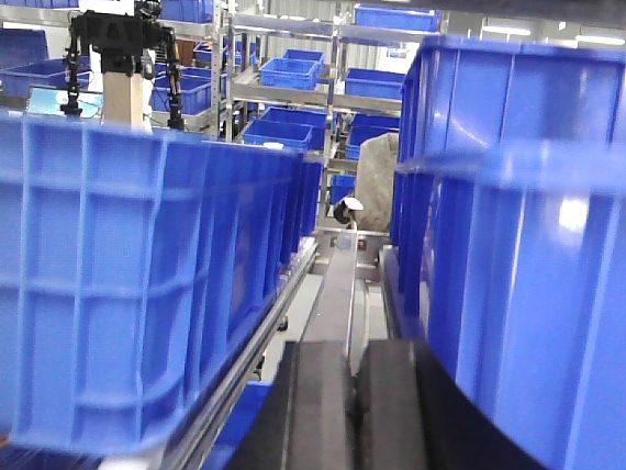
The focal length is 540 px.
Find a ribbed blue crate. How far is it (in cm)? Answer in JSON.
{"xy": [143, 280], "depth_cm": 26.1}
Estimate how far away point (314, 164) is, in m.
0.841
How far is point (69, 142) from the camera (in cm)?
24.1
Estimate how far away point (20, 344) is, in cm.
25.6
